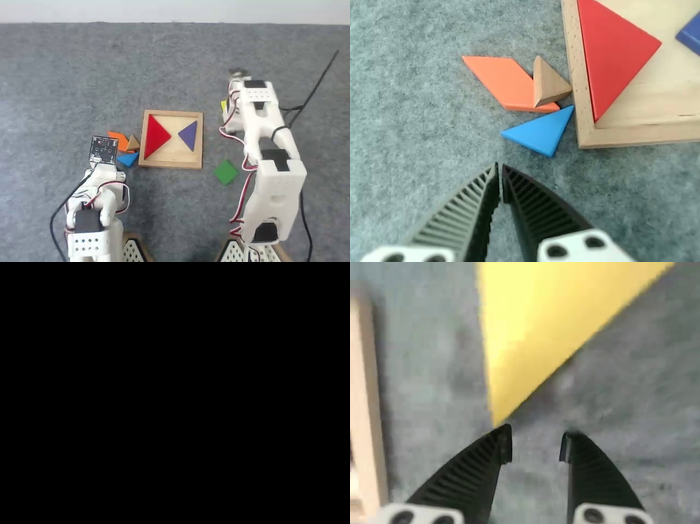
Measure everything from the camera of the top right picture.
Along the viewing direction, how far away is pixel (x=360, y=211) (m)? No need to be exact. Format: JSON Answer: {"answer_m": 0.15}
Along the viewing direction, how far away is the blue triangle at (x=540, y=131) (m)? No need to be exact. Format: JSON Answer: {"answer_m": 0.15}
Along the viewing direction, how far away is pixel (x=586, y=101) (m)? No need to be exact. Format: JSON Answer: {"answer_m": 0.15}
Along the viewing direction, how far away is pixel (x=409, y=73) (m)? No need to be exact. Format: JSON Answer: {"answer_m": 0.18}
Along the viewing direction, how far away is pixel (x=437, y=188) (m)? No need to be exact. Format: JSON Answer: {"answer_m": 0.15}
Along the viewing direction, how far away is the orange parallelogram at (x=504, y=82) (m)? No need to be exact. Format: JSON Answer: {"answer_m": 0.16}
